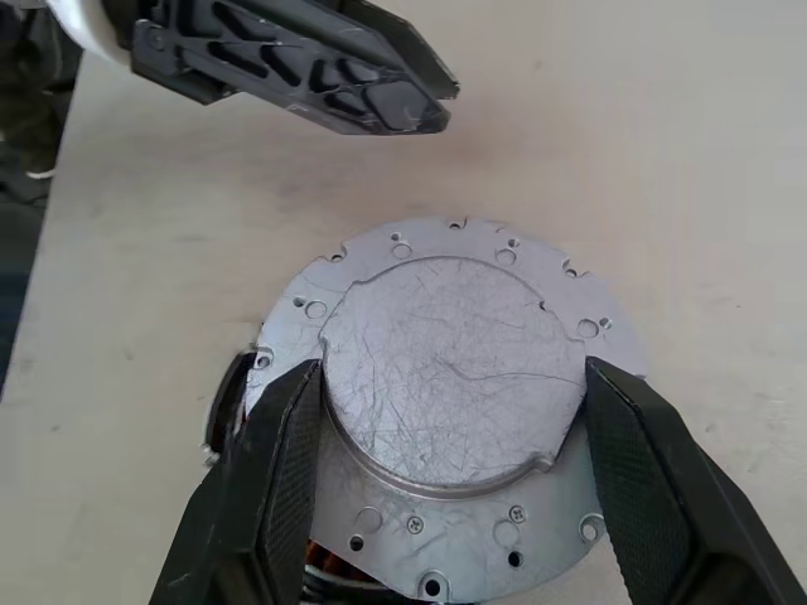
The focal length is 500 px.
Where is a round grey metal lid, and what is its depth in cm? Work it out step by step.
Pixel: (452, 330)
Edge pixels: (257, 358), (587, 444)
Size in the image = √((587 − 257)² + (444 − 358)²) = 341 px
Real size ≈ 6.9 cm
Distance from the camera = focal length × real size / size in the image = 500 × 6.9 / 341 = 10.1 cm
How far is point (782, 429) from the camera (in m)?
0.14
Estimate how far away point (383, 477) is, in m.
0.09
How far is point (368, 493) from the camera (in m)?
0.09
